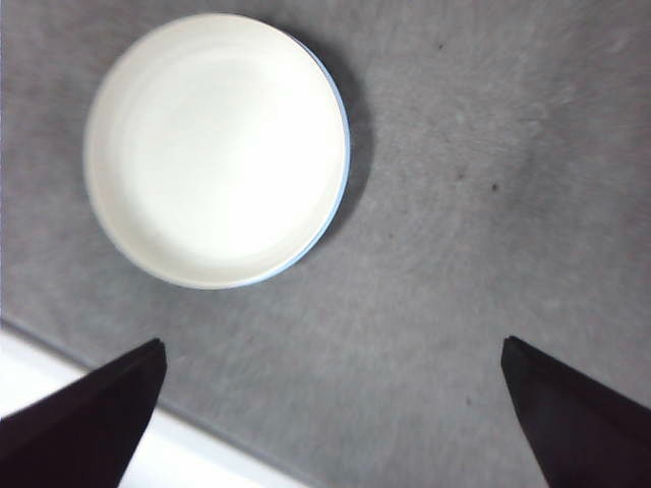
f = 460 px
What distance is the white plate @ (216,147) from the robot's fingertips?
27.8 cm
